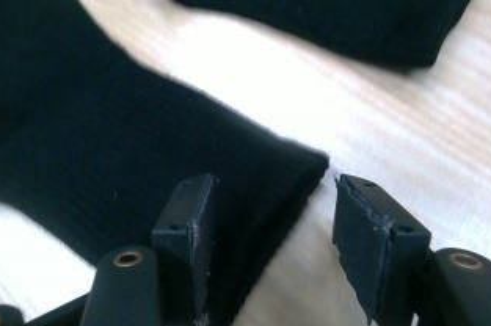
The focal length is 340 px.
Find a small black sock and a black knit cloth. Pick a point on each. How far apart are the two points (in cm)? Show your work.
Small black sock: at (389, 32), depth ≈ 13.8 cm
Black knit cloth: at (55, 130), depth ≈ 12.0 cm
Gap across the image ≈ 13.3 cm
Depth gap = 13.8 − 12.0 = 1.8 cm
Total distance = √(gap across the image² + depth gap²) = √(13.3² + 1.8²) = 13.4 cm
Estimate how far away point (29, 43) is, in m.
0.147
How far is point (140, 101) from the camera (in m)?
0.124
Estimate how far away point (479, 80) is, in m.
0.132
